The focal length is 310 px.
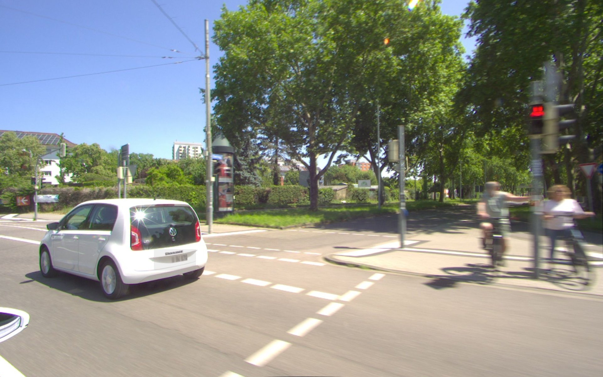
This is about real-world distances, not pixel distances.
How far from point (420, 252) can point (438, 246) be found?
1.47 metres

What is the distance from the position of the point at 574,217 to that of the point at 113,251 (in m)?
7.77

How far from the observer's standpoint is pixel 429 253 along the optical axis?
858cm

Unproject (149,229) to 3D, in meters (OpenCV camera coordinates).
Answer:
(-2.19, 0.48, 4.44)

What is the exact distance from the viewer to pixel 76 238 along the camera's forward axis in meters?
5.19

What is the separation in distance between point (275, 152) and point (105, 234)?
47988mm

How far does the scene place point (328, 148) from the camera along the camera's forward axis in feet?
80.6

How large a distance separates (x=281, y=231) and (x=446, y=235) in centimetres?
707

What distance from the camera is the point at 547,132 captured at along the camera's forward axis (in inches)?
218

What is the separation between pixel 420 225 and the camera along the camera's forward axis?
1660 centimetres

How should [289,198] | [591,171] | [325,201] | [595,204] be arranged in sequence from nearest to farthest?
[591,171], [595,204], [289,198], [325,201]

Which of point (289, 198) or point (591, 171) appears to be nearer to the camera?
point (591, 171)

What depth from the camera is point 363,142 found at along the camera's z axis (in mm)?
35771

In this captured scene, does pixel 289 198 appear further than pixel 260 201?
Yes

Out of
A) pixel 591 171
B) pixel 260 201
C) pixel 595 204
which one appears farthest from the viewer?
pixel 260 201

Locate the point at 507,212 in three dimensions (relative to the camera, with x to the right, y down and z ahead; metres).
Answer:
(4.20, 0.36, 6.31)

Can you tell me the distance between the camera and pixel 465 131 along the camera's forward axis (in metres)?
47.1

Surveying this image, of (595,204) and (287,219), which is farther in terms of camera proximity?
(595,204)

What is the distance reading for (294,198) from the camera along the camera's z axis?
1865 inches

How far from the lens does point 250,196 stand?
41018 millimetres

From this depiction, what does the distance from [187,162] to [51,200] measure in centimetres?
2356

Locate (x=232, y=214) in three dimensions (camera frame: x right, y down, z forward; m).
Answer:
(-4.30, 1.18, 19.00)

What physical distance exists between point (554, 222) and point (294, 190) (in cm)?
4173
